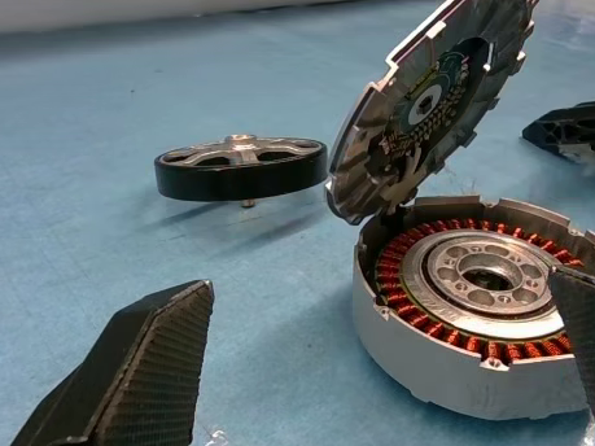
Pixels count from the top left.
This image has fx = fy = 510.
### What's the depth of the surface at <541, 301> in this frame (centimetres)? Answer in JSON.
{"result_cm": 15.6}

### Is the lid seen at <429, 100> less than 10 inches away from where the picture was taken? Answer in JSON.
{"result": true}

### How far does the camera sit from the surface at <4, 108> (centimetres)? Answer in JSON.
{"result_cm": 35.7}

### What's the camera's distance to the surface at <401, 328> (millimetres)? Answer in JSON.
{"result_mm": 147}

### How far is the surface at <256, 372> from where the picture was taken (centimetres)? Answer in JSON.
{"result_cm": 17.6}

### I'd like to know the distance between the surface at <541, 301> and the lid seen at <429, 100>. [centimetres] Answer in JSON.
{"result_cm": 7.4}

